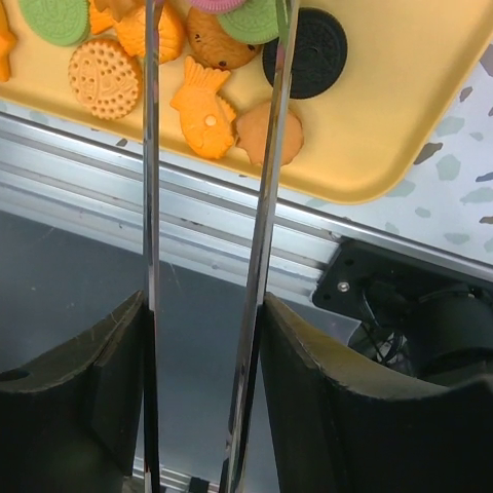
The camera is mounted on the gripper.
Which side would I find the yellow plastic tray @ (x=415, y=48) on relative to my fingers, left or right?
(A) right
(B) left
(A)

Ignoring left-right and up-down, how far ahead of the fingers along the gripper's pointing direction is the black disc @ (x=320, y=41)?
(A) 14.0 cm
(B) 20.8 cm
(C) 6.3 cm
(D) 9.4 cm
(A)

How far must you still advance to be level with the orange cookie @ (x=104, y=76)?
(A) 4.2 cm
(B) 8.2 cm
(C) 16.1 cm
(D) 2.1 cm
(C)

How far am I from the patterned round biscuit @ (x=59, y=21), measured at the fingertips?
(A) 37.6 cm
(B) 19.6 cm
(B)

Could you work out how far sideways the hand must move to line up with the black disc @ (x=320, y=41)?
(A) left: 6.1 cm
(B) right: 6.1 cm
(B)

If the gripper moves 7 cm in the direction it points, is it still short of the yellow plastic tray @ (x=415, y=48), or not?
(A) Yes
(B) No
(A)

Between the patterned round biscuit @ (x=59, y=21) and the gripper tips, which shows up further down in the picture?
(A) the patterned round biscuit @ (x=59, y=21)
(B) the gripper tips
(B)

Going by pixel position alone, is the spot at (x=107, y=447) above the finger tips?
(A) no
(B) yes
(A)

